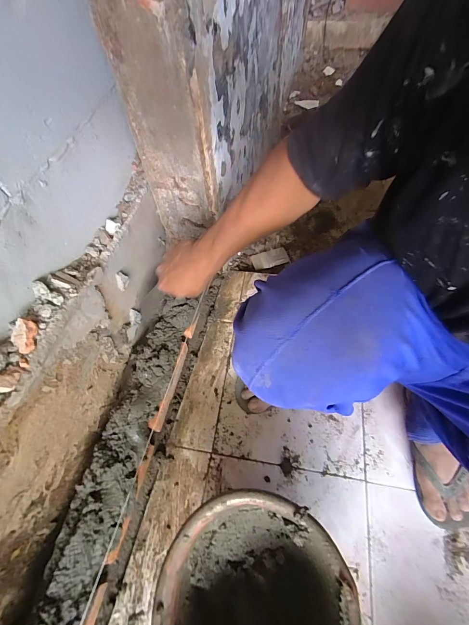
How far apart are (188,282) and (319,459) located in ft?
1.420

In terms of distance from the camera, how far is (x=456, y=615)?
1.536 feet

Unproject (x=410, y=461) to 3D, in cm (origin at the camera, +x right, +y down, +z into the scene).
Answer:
(34.2, 29.0, 57.8)

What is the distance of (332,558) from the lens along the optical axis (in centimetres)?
38.4

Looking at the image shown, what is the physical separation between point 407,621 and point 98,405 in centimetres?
62.3

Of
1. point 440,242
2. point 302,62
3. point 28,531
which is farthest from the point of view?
point 302,62

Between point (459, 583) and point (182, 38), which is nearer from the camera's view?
point (182, 38)

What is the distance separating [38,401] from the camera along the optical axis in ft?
1.380

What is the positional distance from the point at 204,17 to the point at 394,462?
80.5cm

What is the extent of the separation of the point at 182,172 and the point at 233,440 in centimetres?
54.7

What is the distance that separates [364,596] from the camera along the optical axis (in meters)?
0.482

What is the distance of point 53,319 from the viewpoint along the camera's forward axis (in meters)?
0.410

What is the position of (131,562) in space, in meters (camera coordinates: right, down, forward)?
(-0.182, 0.442, 0.524)

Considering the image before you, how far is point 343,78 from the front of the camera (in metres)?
1.394

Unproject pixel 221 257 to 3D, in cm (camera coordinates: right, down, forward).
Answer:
(-1.9, -8.1, 44.1)

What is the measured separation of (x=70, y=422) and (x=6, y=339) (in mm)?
187

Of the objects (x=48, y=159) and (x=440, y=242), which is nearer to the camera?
(x=440, y=242)

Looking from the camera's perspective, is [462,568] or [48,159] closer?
[48,159]

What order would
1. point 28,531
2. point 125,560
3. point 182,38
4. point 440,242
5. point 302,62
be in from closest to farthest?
1. point 440,242
2. point 182,38
3. point 28,531
4. point 125,560
5. point 302,62

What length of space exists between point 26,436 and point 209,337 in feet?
1.344

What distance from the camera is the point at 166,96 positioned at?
45.8 centimetres

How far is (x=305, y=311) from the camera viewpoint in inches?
9.51

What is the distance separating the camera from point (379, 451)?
58.8 cm
